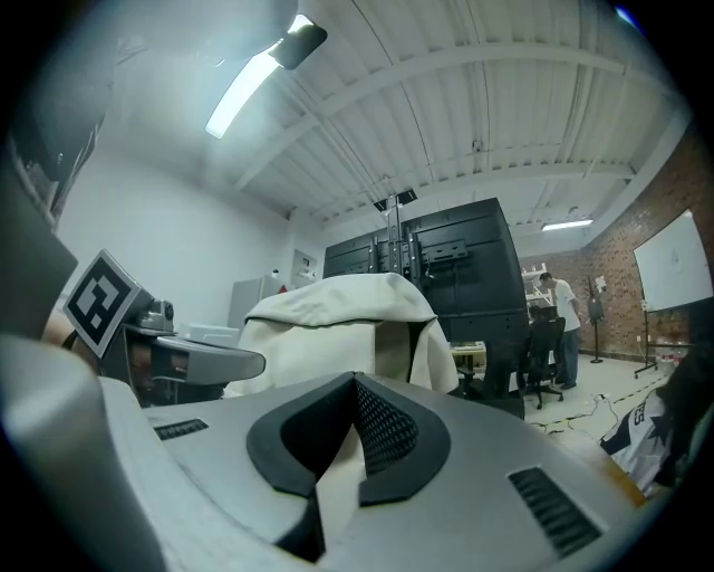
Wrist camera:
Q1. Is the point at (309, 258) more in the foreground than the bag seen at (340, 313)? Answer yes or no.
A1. no

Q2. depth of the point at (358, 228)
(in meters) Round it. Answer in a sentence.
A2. The camera is separated from the point at (358, 228) by 3.29 m.

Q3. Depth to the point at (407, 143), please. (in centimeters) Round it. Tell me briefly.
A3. The depth of the point at (407, 143) is 161 cm.

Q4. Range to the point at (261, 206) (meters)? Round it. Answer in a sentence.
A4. In this image, the depth of the point at (261, 206) is roughly 2.25 m.

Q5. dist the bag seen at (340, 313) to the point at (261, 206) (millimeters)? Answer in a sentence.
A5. A string stretched from the bag seen at (340, 313) to the point at (261, 206) would measure 2781 mm.

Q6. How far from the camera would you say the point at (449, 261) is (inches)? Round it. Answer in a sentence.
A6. The z-distance from the camera to the point at (449, 261) is 29 in.

